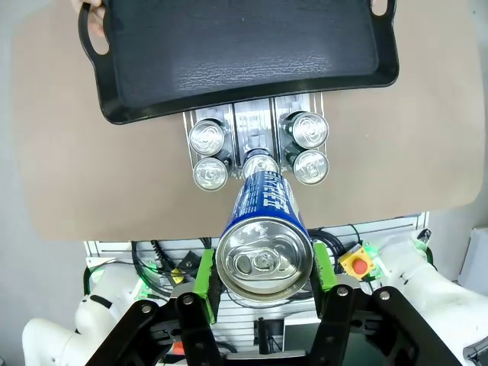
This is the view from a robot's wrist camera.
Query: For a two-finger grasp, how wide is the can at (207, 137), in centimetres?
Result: My estimate is 5.2 centimetres.
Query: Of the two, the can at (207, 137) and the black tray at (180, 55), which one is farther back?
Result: The can is farther.
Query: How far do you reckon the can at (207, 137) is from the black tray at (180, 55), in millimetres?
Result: ~125 millimetres
